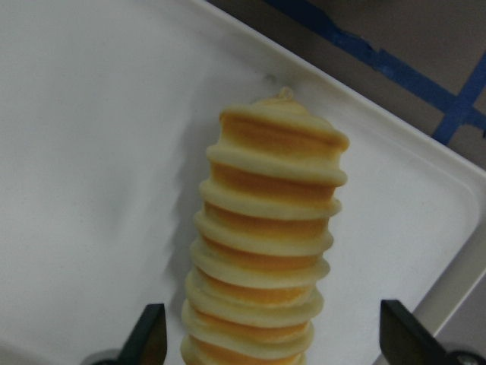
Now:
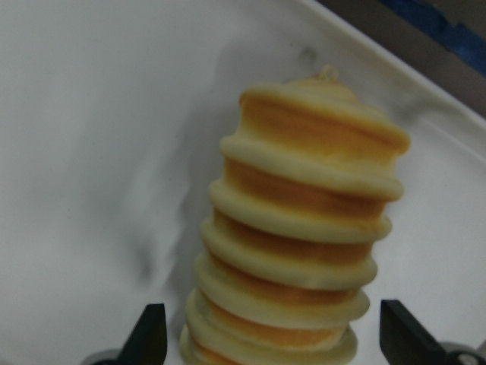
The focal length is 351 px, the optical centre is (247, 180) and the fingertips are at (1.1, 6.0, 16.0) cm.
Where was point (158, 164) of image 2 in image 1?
[155, 171]
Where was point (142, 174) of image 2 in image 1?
[142, 179]
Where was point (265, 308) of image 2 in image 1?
[249, 275]
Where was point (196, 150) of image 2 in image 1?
[186, 158]
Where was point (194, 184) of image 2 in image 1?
[186, 185]
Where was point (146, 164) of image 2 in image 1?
[145, 171]
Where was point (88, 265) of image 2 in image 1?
[98, 258]
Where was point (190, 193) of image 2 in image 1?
[183, 192]
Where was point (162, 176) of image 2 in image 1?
[158, 181]
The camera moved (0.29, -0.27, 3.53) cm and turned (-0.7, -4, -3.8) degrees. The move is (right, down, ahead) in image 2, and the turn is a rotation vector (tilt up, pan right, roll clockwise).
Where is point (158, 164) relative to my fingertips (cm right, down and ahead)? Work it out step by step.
Same point in image 1: (155, 171)
Lens distortion: small
Corrected for the turn = (155, 171) rotated by (0.7, 4, 3.8) degrees = (182, 162)
Shift in x = 182 - 158 = 24 px
Pixels from centre = 182 - 247 = -65 px
Depth = (focal length × move right - pixels from centre × move ahead) / shift = (351 × 0.29 - (-65) × 3.53) / 24 = (101.79 - (-229.45)) / 24 = 331.24 / 24 = 13.8 cm
Right of the camera = (x - centre x) × depth / focal length = (158 - 247) × 13.8 / 351 = -3.5 cm
Down from the camera = (y - centre y) × depth / focal length = (164 - 180) × 13.8 / 351 = -0.6 cm
From the fingertips = (right, down, depth) - fingertips = (-3.5, -0.6, 13.8) - (1.1, 6.0, 16.0) = (-4.6, -6.6, -2.2) cm
Would closing now pinch that exact spot? no
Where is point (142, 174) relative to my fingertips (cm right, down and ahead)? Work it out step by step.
Same point in image 1: (142, 179)
Lens distortion: small
Corrected for the turn = (142, 179) rotated by (0.7, 4, 3.8) degrees = (169, 169)
Shift in x = 169 - 142 = 27 px
Pixels from centre = 169 - 247 = -78 px
Depth = (focal length × move right - pixels from centre × move ahead) / shift = (351 × 0.29 - (-78) × 3.53) / 27 = (101.79 - (-275.34)) / 27 = 377.13 / 27 = 14.0 cm
Right of the camera = (x - centre x) × depth / focal length = (142 - 247) × 14.0 / 351 = -4.2 cm
Down from the camera = (y - centre y) × depth / focal length = (174 - 180) × 14.0 / 351 = -0.2 cm
From the fingertips = (right, down, depth) - fingertips = (-4.2, -0.2, 14.0) - (1.1, 6.0, 16.0) = (-5.3, -6.2, -2.0) cm
Would closing now pinch that exact spot? no
